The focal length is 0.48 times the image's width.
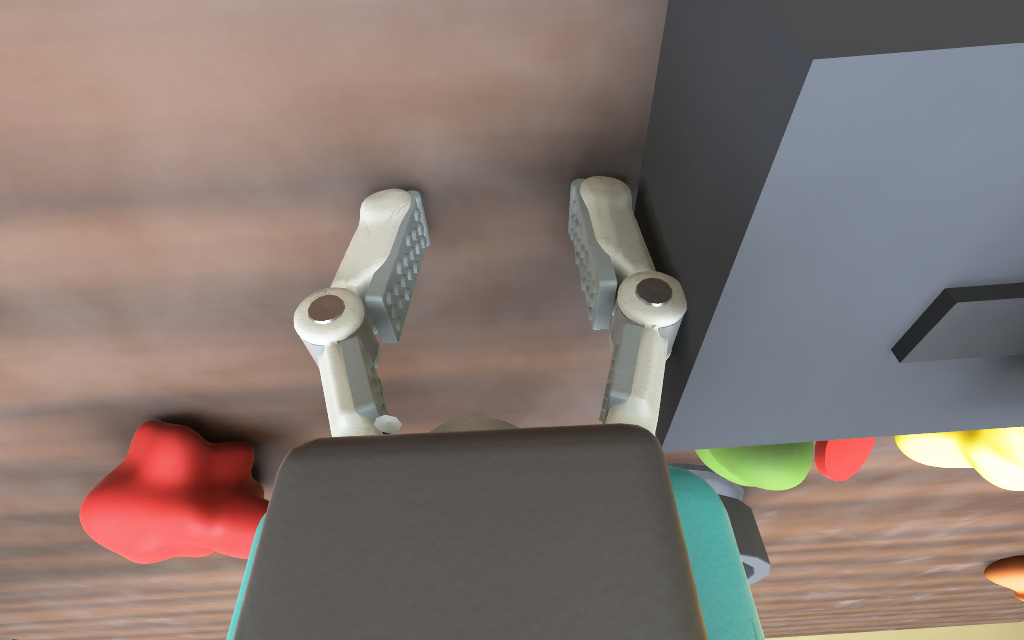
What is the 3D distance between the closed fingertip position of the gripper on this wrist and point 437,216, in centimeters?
1.7

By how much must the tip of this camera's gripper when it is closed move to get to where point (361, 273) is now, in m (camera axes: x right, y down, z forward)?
(-0.025, 0.011, -0.018)

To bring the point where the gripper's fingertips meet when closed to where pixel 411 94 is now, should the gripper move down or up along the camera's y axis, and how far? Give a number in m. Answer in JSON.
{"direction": "up", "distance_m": 0.025}

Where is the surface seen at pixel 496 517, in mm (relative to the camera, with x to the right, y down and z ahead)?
(-1, 14, 37)

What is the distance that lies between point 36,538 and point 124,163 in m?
0.302

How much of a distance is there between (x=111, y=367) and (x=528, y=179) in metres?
0.152

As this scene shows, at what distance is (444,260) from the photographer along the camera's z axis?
137 mm

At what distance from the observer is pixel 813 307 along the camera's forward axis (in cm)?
8.0

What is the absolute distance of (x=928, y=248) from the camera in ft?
0.234

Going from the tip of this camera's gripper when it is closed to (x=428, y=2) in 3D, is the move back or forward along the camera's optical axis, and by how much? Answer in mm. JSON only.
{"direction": "back", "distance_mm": 29}

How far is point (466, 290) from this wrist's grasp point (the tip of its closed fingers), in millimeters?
32

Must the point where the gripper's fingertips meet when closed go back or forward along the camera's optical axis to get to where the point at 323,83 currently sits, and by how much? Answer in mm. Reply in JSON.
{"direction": "back", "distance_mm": 20}

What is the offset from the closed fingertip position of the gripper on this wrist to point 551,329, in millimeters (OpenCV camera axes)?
(17, 23, 44)

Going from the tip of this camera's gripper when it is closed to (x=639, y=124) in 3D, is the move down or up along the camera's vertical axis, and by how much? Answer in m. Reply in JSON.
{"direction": "up", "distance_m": 0.022}

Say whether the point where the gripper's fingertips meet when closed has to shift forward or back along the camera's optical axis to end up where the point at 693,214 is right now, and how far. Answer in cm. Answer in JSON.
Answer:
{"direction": "back", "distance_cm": 3.2}

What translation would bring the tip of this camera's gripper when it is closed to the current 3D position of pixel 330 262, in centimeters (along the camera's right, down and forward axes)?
(-4.4, 0.5, 1.7)

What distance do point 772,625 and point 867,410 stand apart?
0.761 m

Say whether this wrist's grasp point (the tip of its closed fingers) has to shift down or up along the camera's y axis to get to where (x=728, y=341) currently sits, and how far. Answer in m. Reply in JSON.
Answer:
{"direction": "down", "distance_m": 0.024}

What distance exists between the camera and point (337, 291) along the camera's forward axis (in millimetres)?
97

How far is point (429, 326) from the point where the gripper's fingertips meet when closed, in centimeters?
5.0
